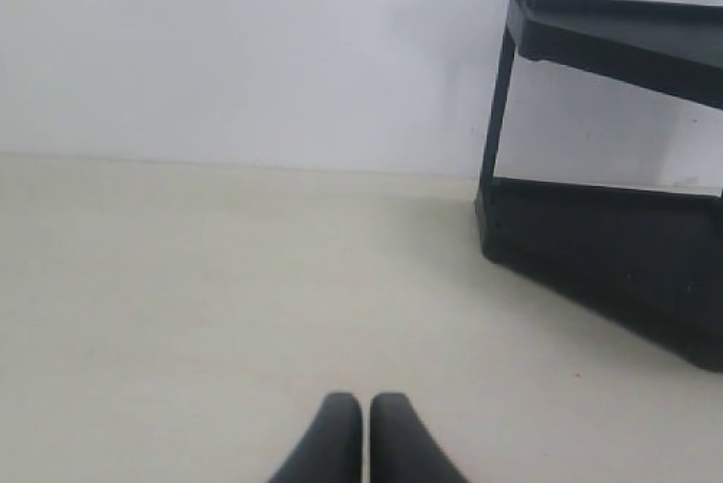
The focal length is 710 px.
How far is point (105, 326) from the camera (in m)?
0.456
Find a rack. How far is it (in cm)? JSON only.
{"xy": [689, 270], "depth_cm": 53.1}
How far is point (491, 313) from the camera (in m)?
0.495
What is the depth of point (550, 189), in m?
0.648
